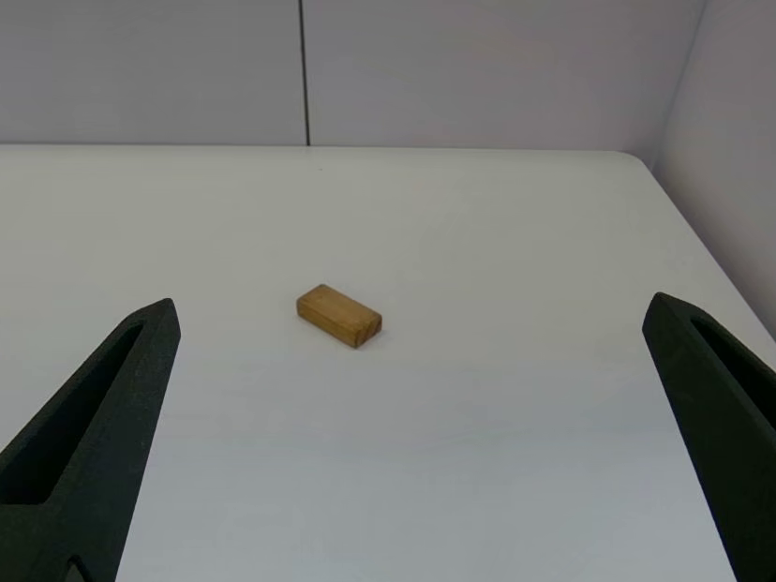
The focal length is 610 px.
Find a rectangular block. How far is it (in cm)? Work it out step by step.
Location: (338, 315)
Edges: (301, 295), (375, 336)
Span in pixels = sqrt((375 - 301)^2 + (336 - 295)^2) = 85 px
Real span: about 6.2 cm
Depth = focal length * real span / span in pixels = 610 * 6.2 / 85 = 44.5 cm
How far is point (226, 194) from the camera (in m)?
0.600
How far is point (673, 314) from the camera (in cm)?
11.3
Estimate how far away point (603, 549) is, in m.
0.296
